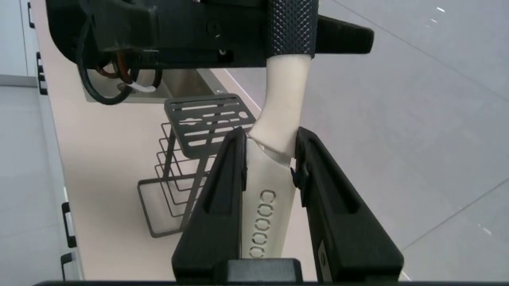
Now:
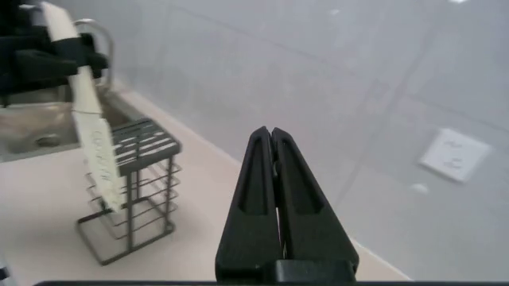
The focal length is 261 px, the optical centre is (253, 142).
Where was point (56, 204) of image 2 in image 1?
[123, 158]
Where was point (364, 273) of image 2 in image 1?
out of view
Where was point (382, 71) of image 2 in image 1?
out of view
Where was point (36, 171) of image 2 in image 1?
[113, 117]
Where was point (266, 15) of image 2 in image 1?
out of view
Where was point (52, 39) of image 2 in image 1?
out of view
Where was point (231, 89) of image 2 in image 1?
[324, 76]
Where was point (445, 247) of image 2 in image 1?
out of view
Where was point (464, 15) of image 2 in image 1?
out of view
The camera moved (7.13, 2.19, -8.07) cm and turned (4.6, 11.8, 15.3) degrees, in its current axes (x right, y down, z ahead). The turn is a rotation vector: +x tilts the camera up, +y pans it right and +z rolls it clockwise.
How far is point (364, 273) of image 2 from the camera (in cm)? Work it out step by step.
In image 1: out of view, so can't triangulate
Depth: about 60.1 cm
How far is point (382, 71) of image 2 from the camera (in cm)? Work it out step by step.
In image 1: out of view, so can't triangulate
Depth: about 59.4 cm
